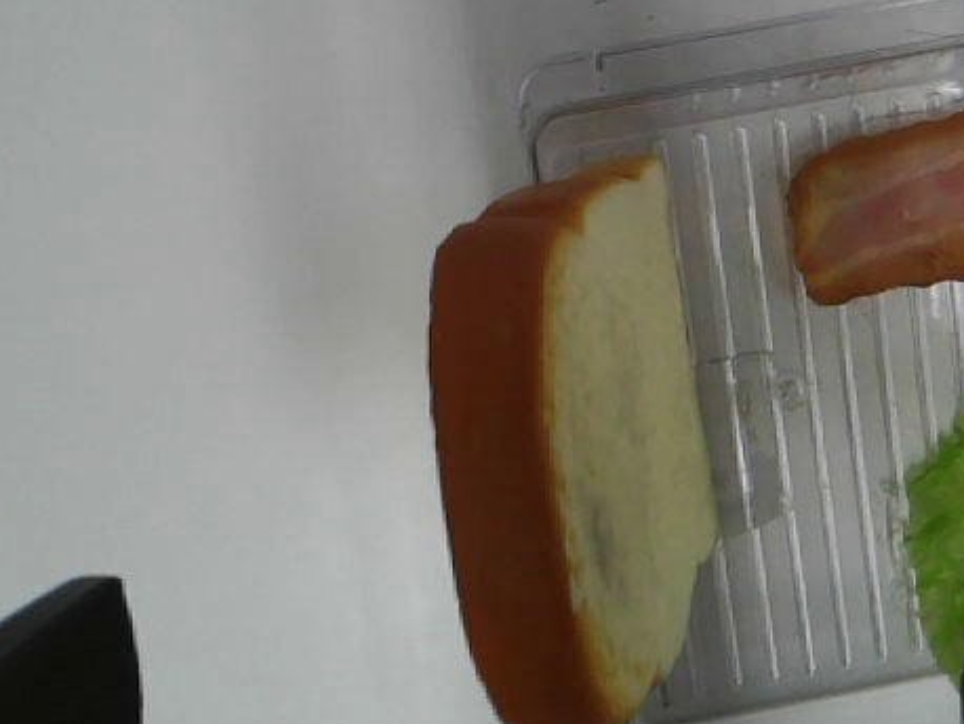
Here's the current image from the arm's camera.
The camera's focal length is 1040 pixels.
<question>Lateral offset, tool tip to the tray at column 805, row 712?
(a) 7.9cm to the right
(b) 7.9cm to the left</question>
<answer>a</answer>
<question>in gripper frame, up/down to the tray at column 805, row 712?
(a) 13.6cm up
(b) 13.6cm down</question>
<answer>b</answer>
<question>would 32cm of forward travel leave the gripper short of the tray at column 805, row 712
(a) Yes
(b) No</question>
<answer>b</answer>
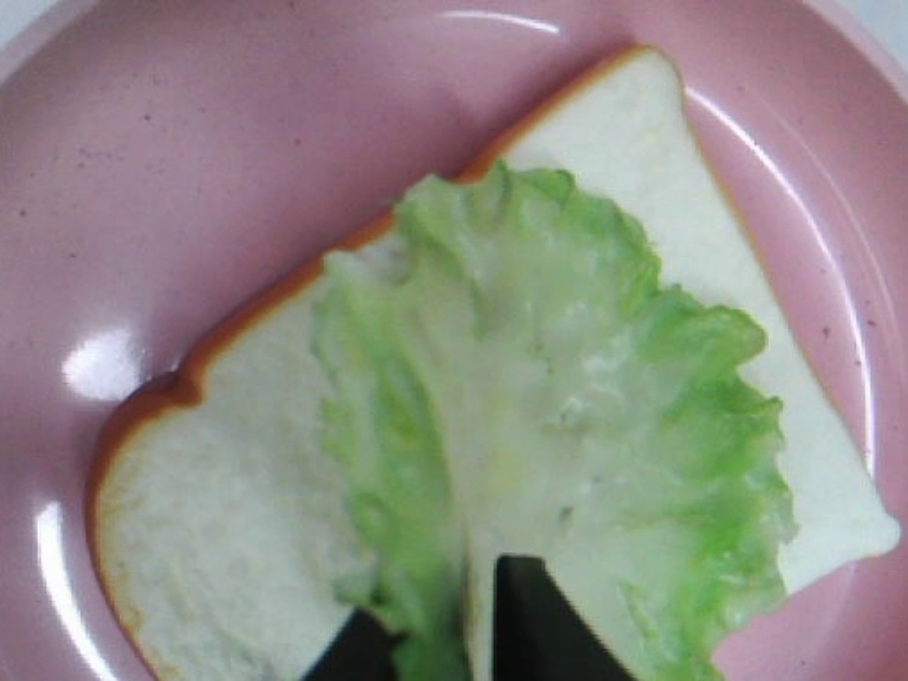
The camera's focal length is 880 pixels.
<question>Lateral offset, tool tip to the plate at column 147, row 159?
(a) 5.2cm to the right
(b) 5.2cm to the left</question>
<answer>b</answer>
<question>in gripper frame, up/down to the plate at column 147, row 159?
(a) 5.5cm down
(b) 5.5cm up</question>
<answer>b</answer>
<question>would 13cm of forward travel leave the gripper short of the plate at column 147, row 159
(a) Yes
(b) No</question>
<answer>b</answer>
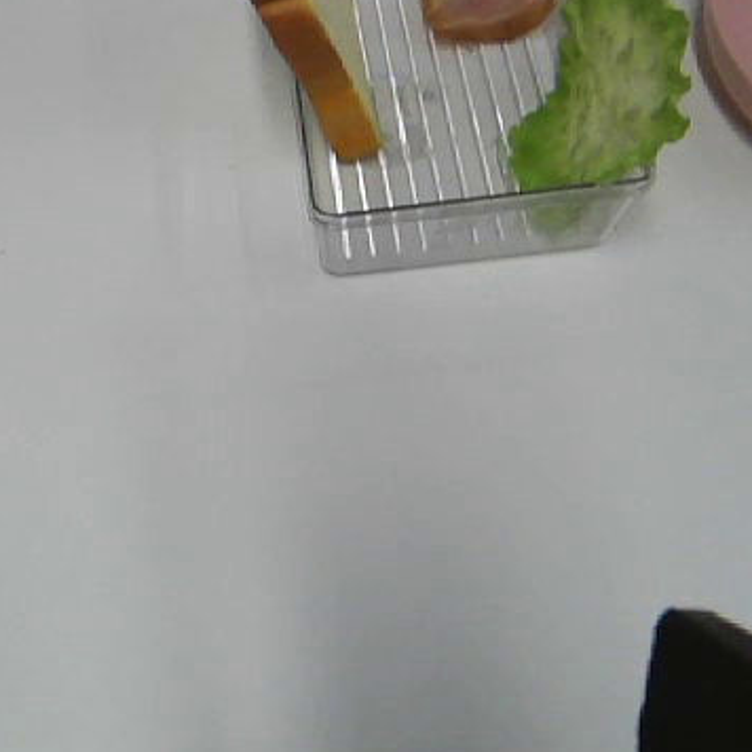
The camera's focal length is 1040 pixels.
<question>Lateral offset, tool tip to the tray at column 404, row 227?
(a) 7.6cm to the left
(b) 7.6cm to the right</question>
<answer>b</answer>
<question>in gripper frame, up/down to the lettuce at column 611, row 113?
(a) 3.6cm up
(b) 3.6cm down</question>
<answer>a</answer>
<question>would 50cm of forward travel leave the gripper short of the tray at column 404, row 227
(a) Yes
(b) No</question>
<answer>b</answer>
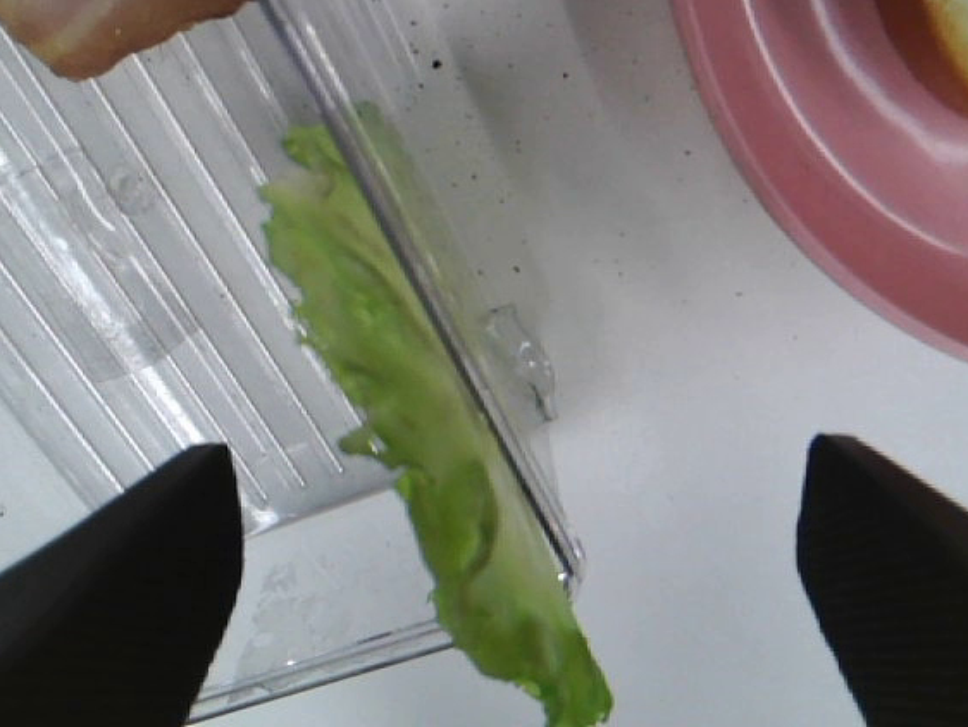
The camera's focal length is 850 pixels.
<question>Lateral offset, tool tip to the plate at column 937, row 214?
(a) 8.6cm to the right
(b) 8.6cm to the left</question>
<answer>a</answer>
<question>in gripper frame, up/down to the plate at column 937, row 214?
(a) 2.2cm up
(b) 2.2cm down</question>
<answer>a</answer>
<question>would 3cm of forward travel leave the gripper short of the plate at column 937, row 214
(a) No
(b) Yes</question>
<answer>b</answer>
